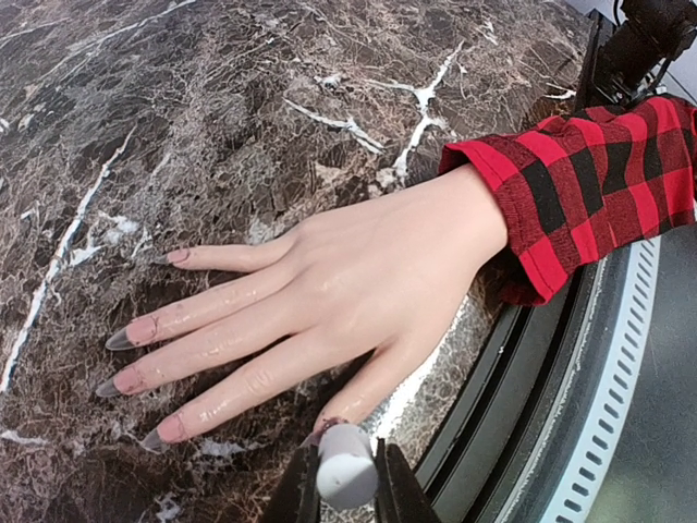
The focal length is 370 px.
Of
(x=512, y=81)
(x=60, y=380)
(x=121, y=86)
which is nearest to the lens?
(x=60, y=380)

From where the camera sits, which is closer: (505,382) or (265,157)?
(505,382)

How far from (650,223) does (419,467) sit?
262 millimetres

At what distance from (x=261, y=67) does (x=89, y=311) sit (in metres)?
0.190

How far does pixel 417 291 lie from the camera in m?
0.160

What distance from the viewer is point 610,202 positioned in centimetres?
22.3

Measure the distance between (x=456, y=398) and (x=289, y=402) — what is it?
8.4 cm

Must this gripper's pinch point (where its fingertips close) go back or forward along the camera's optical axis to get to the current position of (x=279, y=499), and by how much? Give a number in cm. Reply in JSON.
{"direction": "back", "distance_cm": 2.6}

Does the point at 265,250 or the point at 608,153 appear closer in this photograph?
the point at 265,250

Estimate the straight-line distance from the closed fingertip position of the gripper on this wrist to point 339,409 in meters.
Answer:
0.053

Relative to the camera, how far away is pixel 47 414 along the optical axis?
0.451 feet

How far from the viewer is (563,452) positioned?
0.171 metres

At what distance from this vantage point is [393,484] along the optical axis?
0.234 feet

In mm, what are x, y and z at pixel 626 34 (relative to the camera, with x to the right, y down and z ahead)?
(312, -249, 268)

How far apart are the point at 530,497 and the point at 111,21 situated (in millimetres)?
456

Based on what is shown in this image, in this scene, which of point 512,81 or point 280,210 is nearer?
point 280,210

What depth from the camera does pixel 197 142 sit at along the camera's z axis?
20.2cm

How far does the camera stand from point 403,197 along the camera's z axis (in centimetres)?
17.7

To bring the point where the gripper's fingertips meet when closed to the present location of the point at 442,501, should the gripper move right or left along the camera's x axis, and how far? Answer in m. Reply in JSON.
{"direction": "right", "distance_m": 0.049}

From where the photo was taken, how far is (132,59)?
0.716 ft

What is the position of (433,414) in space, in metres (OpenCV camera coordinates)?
(0.047, 0.075, 0.172)

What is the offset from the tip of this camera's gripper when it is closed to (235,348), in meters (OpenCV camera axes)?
(-0.044, -0.020, 0.050)

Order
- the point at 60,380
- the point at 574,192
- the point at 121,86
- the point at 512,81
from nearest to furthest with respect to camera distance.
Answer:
the point at 60,380 → the point at 574,192 → the point at 121,86 → the point at 512,81

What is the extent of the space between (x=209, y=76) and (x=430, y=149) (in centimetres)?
15.6

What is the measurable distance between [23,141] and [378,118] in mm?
247

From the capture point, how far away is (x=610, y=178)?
22.3 centimetres

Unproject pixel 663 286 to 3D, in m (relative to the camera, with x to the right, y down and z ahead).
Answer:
(0.268, 0.019, 0.228)
